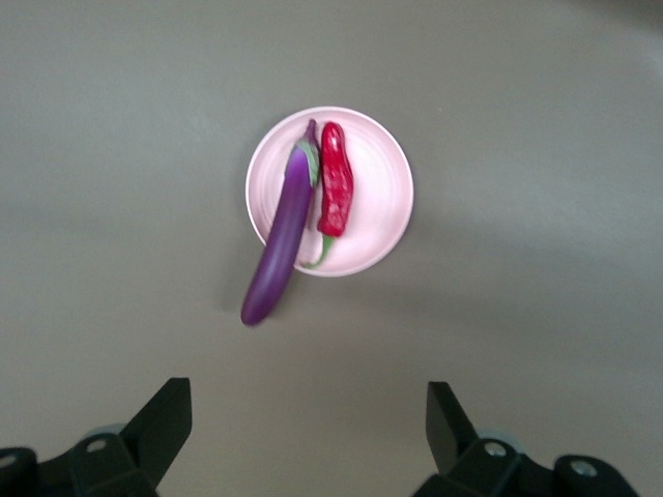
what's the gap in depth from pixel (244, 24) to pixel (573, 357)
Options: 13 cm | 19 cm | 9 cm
9 cm
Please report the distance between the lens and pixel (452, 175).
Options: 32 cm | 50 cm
50 cm
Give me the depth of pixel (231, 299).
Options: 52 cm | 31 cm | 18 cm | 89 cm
52 cm
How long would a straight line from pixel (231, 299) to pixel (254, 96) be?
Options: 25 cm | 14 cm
25 cm
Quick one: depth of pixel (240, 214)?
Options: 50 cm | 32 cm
50 cm
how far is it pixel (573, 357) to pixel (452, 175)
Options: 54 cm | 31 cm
31 cm
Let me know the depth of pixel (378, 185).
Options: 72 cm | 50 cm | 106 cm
50 cm
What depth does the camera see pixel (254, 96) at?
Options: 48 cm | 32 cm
48 cm
